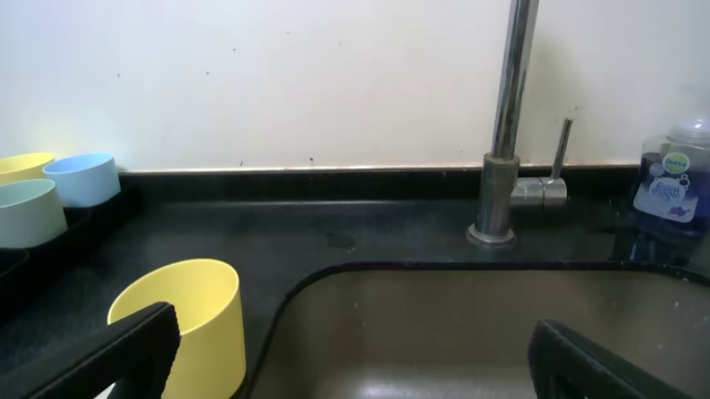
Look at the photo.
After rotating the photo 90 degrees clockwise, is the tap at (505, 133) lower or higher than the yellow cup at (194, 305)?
Lower

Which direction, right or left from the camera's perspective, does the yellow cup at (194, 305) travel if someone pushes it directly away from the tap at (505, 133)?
Left

